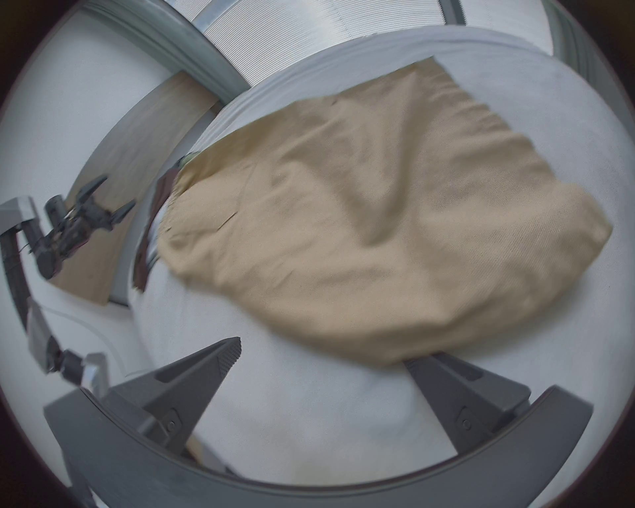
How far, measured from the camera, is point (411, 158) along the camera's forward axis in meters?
0.103

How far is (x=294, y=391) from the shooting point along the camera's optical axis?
0.290ft

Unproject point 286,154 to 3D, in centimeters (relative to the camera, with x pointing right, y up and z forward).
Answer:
(-3.2, 10.6, 16.6)

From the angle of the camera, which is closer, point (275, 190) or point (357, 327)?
point (357, 327)

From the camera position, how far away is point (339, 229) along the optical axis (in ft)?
0.371

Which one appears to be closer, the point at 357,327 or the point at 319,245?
the point at 357,327

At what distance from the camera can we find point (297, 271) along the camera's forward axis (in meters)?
0.118

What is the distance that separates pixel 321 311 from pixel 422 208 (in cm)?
8.5

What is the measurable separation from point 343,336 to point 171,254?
0.836 ft

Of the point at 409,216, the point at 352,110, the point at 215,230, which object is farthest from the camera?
the point at 215,230

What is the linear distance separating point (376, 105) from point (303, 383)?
24.2 cm

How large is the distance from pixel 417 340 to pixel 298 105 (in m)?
0.259

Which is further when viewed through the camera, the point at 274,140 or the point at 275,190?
the point at 274,140

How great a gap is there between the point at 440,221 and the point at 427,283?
0.036 metres

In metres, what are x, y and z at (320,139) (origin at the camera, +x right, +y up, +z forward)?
(0.004, 0.110, 0.146)

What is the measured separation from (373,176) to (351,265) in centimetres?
6.7

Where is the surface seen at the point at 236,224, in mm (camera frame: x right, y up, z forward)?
(-83, 31, 167)

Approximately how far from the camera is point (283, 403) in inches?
3.48

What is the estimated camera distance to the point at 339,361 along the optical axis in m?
0.084

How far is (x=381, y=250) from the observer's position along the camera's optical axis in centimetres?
9.4

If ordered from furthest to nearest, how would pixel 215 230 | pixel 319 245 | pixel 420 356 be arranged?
pixel 215 230, pixel 319 245, pixel 420 356

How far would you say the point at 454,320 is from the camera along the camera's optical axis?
2.47 inches

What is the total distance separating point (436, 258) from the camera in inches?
3.04
